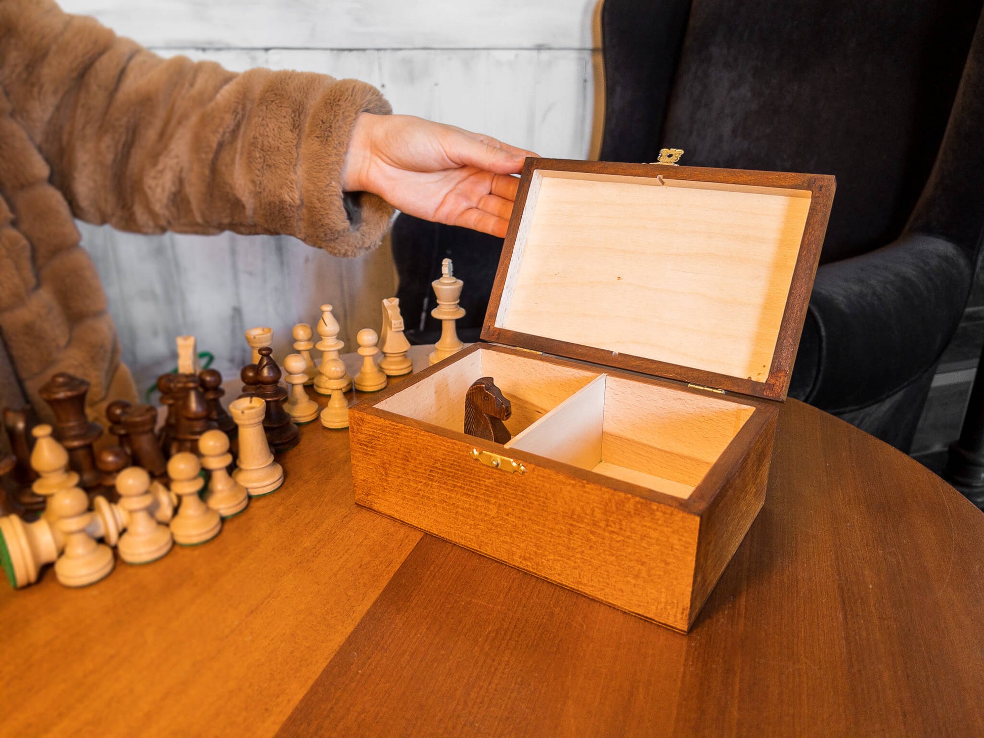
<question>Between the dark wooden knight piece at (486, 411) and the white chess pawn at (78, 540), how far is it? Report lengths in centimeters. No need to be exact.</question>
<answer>Approx. 24 cm</answer>
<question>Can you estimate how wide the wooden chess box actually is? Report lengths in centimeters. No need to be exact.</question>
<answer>Approx. 22 cm</answer>
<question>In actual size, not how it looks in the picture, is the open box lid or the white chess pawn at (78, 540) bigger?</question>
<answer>The open box lid</answer>
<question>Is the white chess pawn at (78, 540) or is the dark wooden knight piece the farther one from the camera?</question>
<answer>The dark wooden knight piece</answer>
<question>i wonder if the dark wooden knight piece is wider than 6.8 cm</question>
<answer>No</answer>
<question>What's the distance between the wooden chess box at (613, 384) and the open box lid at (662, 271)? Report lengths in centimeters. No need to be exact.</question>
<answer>Approx. 9 cm</answer>
